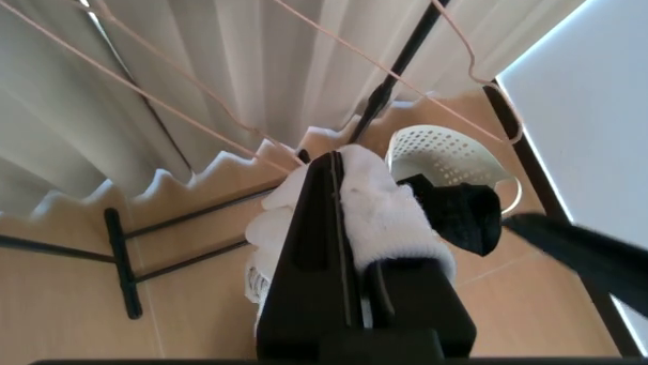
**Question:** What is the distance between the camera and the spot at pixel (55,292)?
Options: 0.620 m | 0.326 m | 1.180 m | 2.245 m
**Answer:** 1.180 m

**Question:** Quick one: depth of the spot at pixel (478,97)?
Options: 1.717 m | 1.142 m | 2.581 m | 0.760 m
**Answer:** 1.717 m

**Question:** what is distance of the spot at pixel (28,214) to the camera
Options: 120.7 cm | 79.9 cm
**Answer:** 120.7 cm

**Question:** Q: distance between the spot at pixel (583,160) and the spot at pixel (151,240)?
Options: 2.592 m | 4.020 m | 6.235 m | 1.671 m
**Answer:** 1.671 m

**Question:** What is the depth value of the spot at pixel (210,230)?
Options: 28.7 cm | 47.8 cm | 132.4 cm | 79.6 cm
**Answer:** 132.4 cm

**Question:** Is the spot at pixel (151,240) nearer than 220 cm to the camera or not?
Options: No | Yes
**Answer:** Yes

